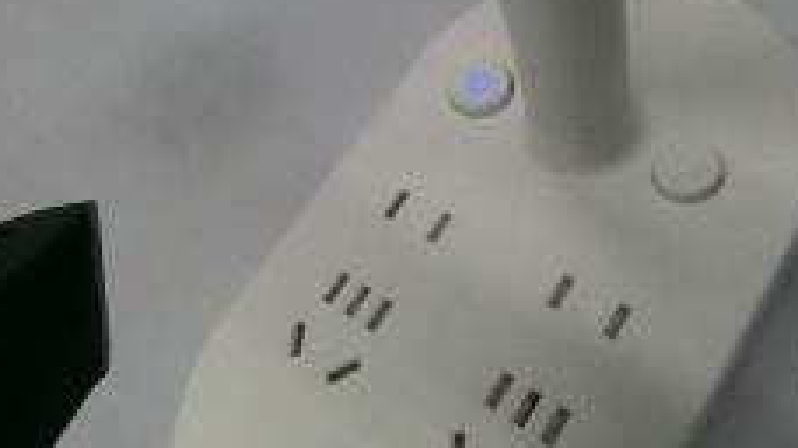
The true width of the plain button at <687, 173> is 0.5 inches.
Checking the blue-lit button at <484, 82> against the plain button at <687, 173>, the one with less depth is the plain button.
